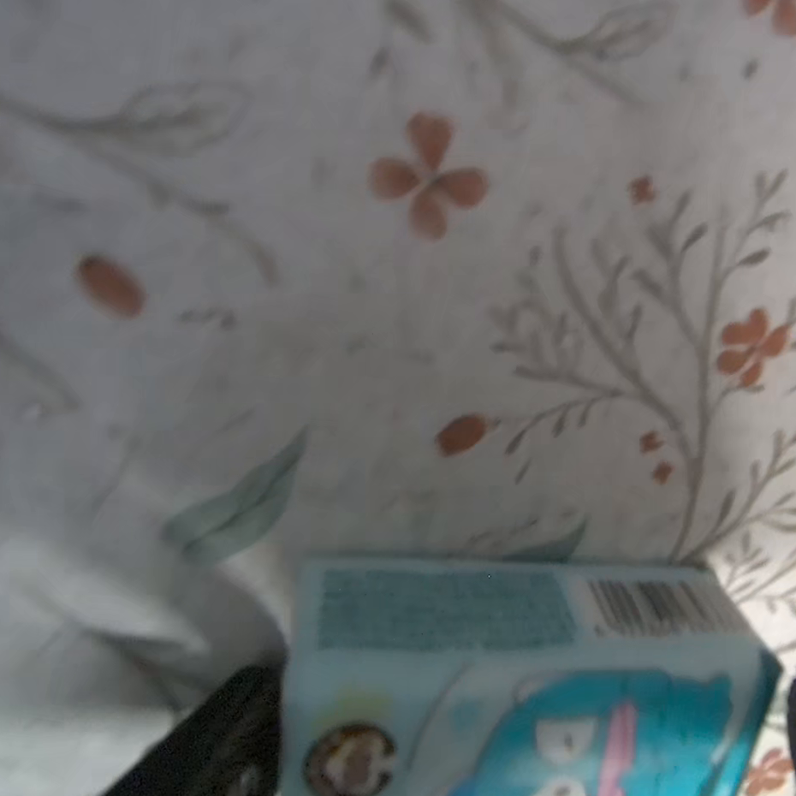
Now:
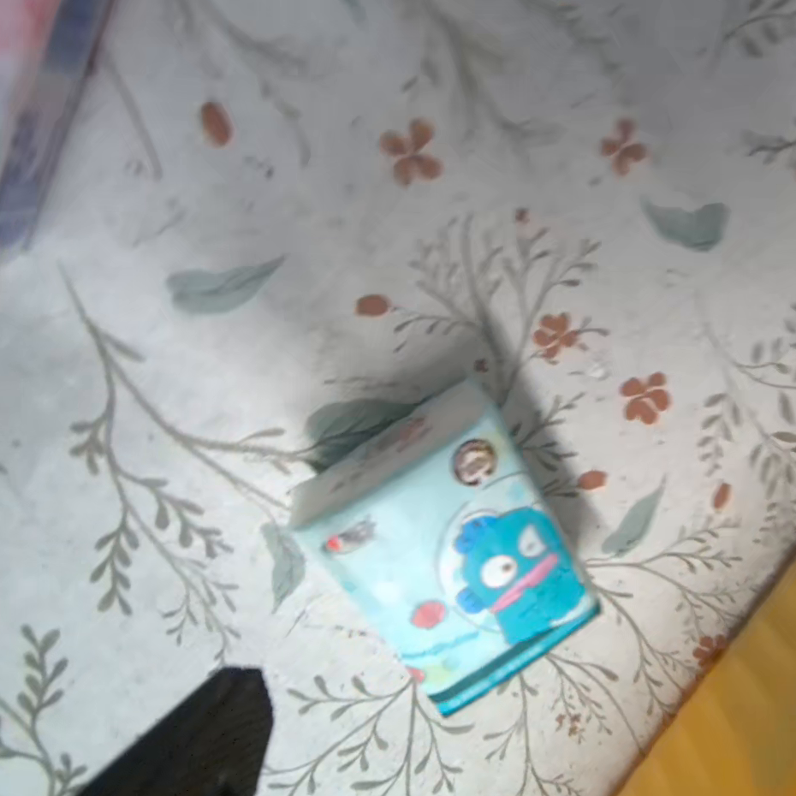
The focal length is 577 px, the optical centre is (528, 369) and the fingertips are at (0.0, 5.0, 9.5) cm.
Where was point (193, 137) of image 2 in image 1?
[90, 322]
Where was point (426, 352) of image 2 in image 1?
[563, 460]
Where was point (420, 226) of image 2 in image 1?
[488, 286]
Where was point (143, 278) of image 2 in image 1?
[129, 548]
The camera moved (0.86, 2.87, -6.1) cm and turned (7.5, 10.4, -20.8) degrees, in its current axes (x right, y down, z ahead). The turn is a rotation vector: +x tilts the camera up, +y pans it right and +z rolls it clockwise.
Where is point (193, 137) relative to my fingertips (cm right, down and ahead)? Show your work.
In image 1: (90, 322)
Lens distortion: small
With the camera's turn undone = (90, 322) rotated by (-7.5, -10.4, 20.8) degrees = (-47, 199)
Disparity in x = -47 - 193 = -240 px
Pixels from centre = -47 - 528 = -575 px
Depth = (focal length * move right - pixels from centre * move ahead) / disparity = (577 * 0.86 - (-575) * (-6.1)) / (-240) = (496.22 - 3507.5) / (-240) = -3011.28 / (-240) = 12.5 cm
Right of the camera: about -7.3 cm
Down from the camera: about -4.7 cm
Offset = (right, down, depth) - fingertips = (-7.3, -4.7, 12.5) - (0.0, 5.0, 9.5) = (-7.3, -9.7, 3.0) cm
Would the fingertips close on that exact spot? no
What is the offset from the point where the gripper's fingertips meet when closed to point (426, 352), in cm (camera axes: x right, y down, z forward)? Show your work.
In image 1: (563, 460)
Lens distortion: small
With the camera's turn undone = (563, 460) rotated by (-7.5, -10.4, 20.8) degrees = (409, 527)
Disparity in y = 527 - 352 = 175 px
Pixels from centre = 527 - 369 = 158 px
Depth = (focal length * move down - pixels from centre * move ahead) / disparity = (577 * 2.87 - 158 * (-6.1)) / 175 = (1655.99 - (-963.8)) / 175 = 2619.79 / 175 = 15.0 cm
Right of the camera = (x - centre x) * depth / focal length = (426 - 528) * 15.0 / 577 = -2.7 cm
Down from the camera = (y - centre y) * depth / focal length = (352 - 369) * 15.0 / 577 = -0.4 cm
Offset = (right, down, depth) - fingertips = (-2.7, -0.4, 15.0) - (0.0, 5.0, 9.5) = (-2.7, -5.4, 5.5) cm
Would the fingertips close on that exact spot? no
